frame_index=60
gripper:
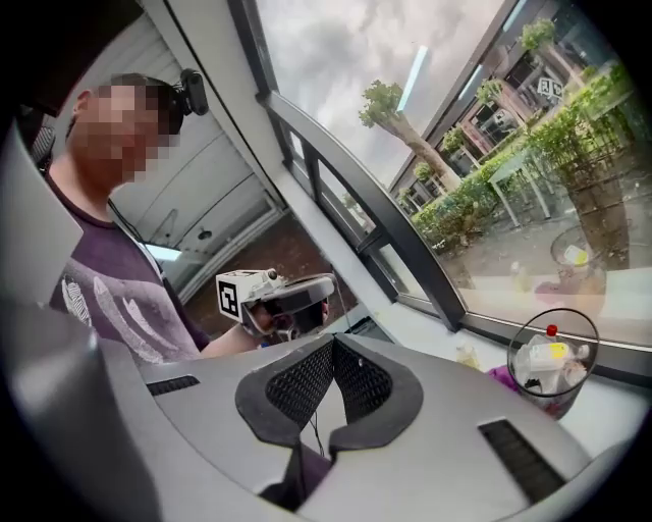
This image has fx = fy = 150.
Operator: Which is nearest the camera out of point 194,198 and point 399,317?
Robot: point 399,317
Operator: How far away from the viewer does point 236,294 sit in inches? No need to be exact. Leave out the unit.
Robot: 8
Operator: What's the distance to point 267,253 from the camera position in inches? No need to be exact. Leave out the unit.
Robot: 88
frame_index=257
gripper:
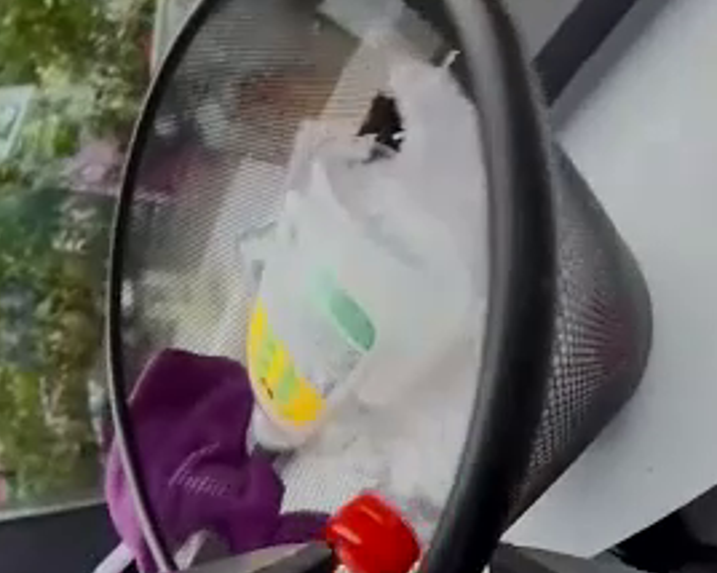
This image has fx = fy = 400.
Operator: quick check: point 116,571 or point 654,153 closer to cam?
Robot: point 116,571
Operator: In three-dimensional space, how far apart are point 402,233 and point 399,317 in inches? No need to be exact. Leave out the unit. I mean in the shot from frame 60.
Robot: 30
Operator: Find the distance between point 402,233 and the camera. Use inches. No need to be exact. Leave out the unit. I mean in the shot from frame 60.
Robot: 25
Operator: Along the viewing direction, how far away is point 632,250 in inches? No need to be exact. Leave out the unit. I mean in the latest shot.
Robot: 9
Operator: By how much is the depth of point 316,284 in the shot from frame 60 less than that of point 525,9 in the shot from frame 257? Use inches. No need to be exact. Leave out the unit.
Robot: 3
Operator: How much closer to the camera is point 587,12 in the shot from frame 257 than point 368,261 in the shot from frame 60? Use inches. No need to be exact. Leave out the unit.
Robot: 46
